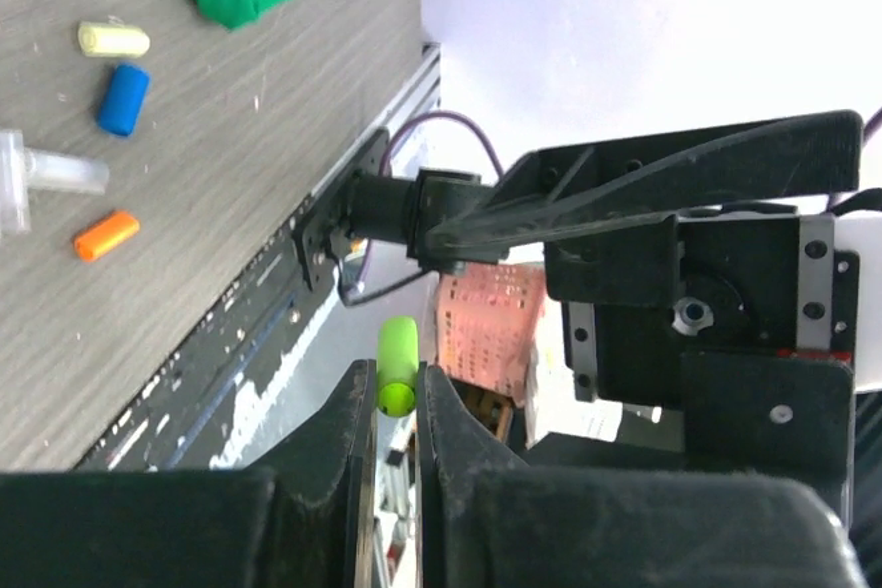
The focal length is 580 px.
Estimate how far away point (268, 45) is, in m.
0.382
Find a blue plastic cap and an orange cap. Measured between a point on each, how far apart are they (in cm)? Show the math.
Blue plastic cap: at (119, 112), depth ≈ 26.2 cm
Orange cap: at (115, 230), depth ≈ 27.9 cm
Difference across the image ≈ 5.3 cm
Depth difference = 27.9 − 26.2 = 1.7 cm
Total distance = √(difference across the image² + depth difference²) = √(5.3² + 1.7²) = 5.6 cm
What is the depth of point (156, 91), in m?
0.297
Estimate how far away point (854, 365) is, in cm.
18.1
